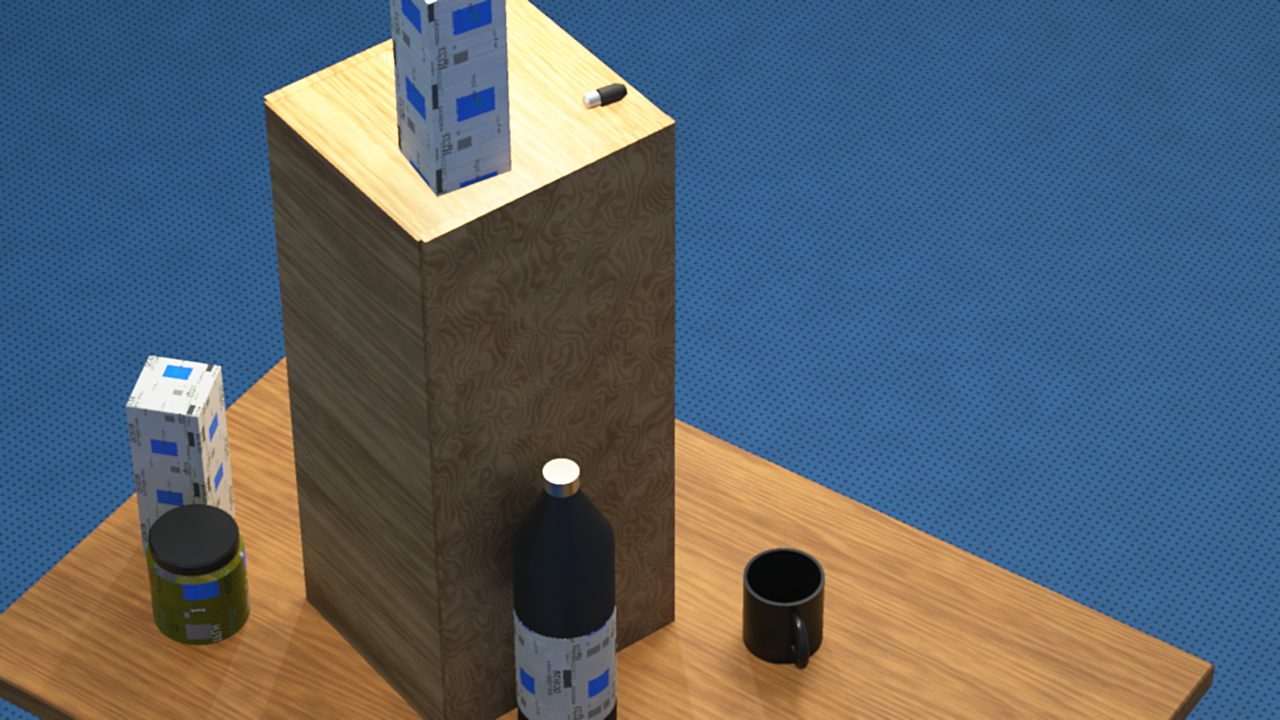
Does the box located at (178, 439) sit beyond the 7 m mark from the camera? (Y/N) N
Does the mug located at (783, 606) sit beyond the 7 m mark from the camera? (Y/N) N
Does the spot at pixel (709, 274) sit beyond the 8 m mark from the camera? (Y/N) N
Does the plug located at (605, 96) sit beyond the 4 m mark from the camera? (Y/N) N
